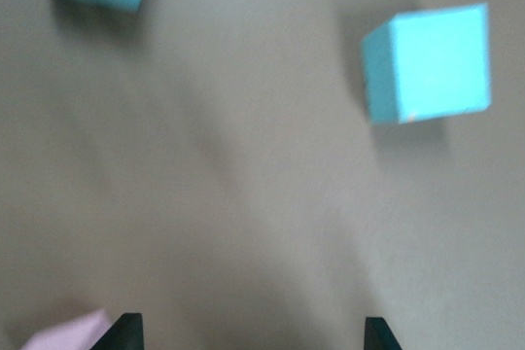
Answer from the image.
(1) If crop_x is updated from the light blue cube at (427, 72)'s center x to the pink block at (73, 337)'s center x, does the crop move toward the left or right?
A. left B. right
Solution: A
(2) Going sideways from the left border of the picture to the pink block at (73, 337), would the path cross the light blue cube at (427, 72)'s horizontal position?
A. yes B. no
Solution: B
